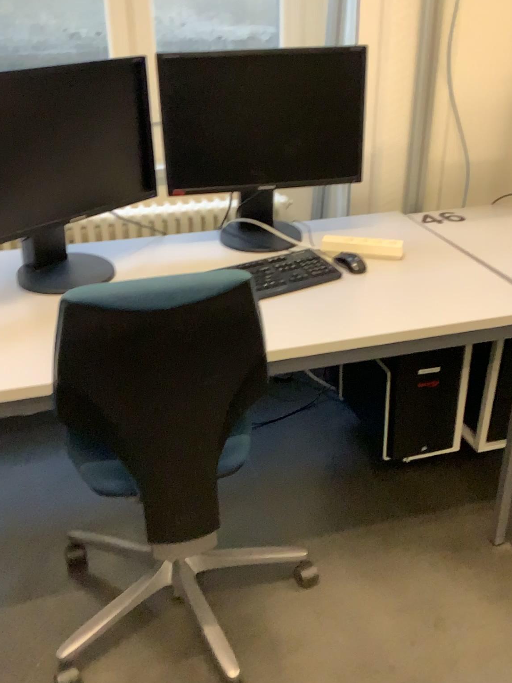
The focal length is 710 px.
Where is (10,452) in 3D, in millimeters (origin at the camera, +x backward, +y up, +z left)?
(-2399, -372, 825)

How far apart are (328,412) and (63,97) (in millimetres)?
1456

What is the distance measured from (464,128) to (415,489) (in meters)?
1.20

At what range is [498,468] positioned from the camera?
7.39 ft

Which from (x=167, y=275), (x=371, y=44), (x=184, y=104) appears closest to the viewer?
(x=167, y=275)

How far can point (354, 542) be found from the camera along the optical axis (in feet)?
6.56

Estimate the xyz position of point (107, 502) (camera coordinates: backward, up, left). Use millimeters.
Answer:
(-2157, -487, 449)

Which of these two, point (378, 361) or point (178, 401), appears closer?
point (178, 401)

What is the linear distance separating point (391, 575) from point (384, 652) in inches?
9.6

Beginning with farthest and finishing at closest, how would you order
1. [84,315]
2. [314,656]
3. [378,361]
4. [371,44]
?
[371,44] > [378,361] > [314,656] > [84,315]

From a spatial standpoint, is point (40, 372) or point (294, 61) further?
point (294, 61)

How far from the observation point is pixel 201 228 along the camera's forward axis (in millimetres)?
2347

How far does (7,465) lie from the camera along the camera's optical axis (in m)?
2.34

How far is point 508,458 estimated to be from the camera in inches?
73.5

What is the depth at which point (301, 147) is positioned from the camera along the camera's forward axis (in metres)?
1.96

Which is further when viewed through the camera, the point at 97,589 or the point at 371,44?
the point at 371,44

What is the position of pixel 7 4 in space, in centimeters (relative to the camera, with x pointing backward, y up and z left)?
(-382, 183, 135)

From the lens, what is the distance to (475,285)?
5.84 feet

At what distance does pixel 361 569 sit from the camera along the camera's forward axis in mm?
1910

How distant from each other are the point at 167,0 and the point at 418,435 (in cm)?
332

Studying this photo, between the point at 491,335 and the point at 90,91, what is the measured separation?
3.69 feet

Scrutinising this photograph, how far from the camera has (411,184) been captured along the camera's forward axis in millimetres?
2334

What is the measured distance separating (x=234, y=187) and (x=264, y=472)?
904 millimetres
